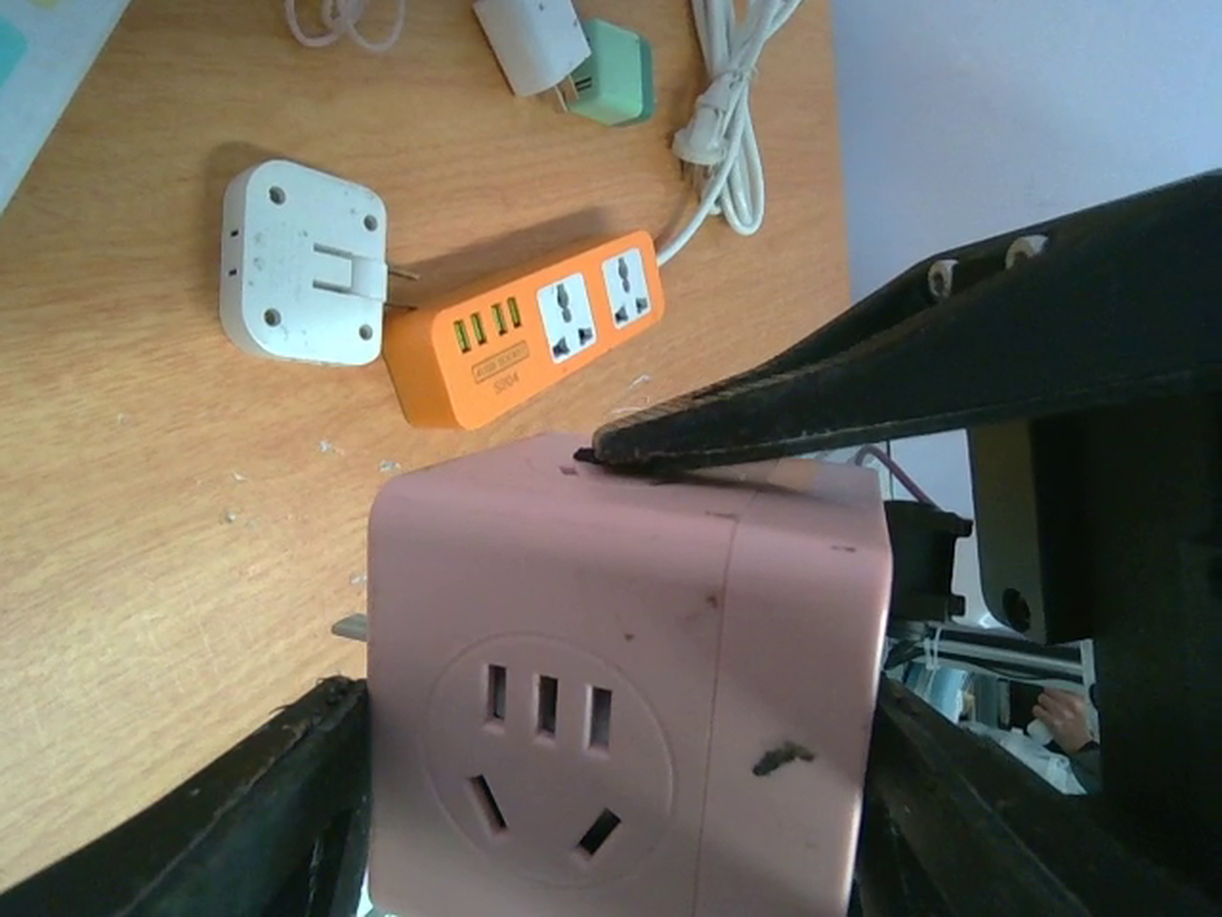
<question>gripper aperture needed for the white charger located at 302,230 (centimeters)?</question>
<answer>The span of the white charger located at 302,230 from edge to edge is 5.6 centimeters.</answer>
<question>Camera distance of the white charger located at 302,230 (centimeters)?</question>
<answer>The z-distance from the camera to the white charger located at 302,230 is 25.0 centimeters.</answer>
